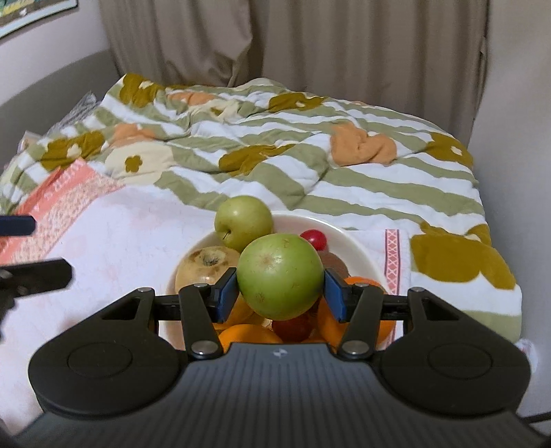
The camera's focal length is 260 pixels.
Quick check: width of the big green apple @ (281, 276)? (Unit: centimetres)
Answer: 4.4 cm, roughly.
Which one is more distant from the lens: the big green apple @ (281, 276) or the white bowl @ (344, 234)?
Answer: The white bowl is the farther one.
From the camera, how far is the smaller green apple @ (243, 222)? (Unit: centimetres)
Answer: Its depth is about 22.1 cm.
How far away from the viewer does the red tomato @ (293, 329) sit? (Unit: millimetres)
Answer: Looks like 174 mm.
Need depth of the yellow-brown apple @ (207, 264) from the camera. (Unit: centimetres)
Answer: About 19.1 cm.
